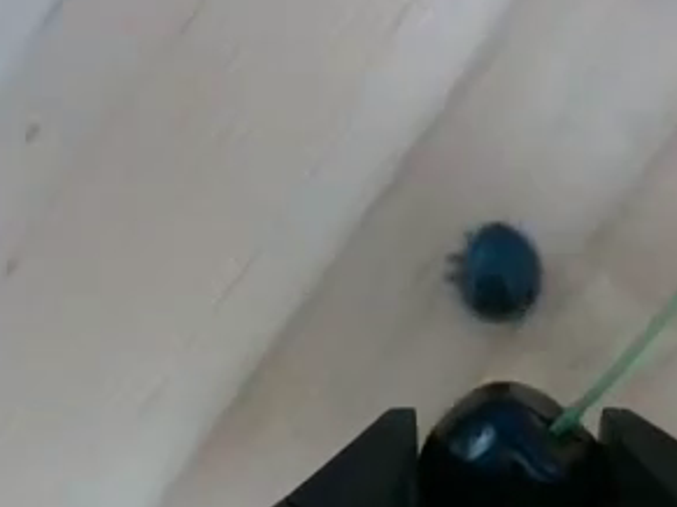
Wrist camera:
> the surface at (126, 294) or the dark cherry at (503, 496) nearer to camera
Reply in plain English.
It looks like the dark cherry at (503, 496) is nearer.
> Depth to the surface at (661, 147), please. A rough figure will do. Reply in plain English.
It's roughly 0.11 meters from the lens.
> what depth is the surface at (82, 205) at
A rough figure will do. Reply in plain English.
The camera is 0.13 meters from the surface at (82, 205).
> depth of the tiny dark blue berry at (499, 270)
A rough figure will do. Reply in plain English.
The camera is 0.11 meters from the tiny dark blue berry at (499, 270).
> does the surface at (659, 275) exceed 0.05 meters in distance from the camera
Yes
